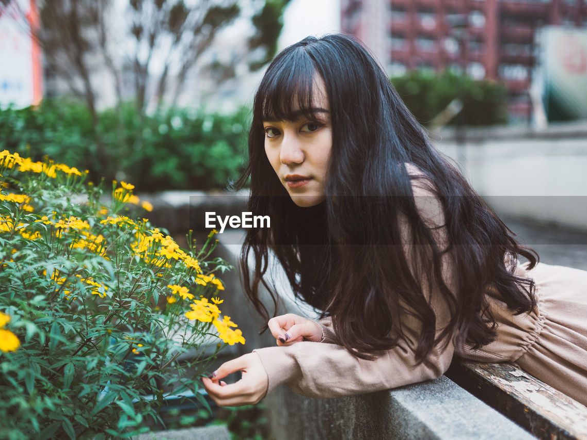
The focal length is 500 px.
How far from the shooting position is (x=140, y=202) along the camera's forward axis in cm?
380

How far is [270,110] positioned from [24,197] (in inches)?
26.6

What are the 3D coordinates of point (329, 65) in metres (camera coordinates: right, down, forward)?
(0.09, -0.41, 1.30)

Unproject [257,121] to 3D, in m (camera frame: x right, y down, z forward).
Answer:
(-0.11, -0.30, 1.53)

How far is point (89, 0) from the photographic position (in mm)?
4774

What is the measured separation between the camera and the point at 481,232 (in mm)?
1382

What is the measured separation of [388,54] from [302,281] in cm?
5908

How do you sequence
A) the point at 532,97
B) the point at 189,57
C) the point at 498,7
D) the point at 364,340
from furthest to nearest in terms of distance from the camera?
the point at 498,7
the point at 532,97
the point at 189,57
the point at 364,340

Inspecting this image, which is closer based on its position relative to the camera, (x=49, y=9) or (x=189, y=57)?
(x=49, y=9)

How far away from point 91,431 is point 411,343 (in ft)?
2.57

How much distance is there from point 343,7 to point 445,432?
67.1 metres

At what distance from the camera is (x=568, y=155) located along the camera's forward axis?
6.87m

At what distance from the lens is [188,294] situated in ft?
3.70

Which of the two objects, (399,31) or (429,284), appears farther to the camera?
(399,31)

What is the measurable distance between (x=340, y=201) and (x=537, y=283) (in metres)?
0.83

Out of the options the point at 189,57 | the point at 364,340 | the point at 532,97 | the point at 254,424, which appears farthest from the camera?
the point at 532,97

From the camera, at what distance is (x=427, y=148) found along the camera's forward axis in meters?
1.43

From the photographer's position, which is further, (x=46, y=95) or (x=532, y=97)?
(x=532, y=97)

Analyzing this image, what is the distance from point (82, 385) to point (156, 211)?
297cm

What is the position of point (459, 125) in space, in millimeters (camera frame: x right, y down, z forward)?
(3559, -2023, 10653)

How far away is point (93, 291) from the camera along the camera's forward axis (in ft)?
3.90

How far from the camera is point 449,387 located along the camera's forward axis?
1.26m

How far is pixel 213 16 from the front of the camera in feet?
17.6
